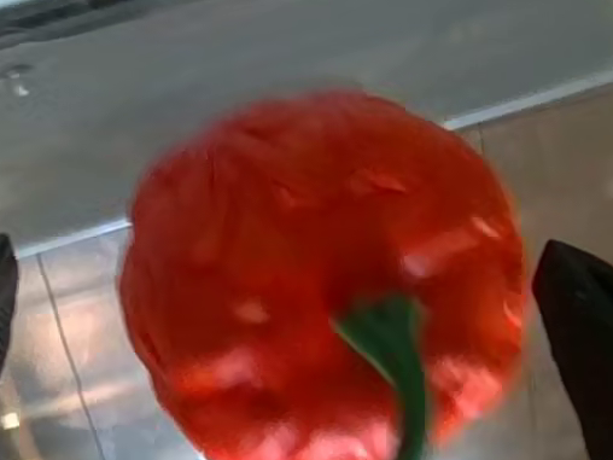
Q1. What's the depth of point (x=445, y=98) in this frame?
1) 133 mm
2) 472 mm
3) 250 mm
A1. 3)

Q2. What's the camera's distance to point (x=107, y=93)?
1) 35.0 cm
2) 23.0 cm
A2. 2)

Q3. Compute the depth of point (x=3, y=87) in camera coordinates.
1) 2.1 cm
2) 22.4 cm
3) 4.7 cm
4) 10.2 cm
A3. 2)

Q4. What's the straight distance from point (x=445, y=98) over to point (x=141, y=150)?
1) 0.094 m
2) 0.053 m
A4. 1)

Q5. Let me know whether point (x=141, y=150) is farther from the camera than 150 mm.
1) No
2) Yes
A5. 2)

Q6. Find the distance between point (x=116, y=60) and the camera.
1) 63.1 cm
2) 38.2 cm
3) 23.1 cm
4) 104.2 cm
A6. 3)

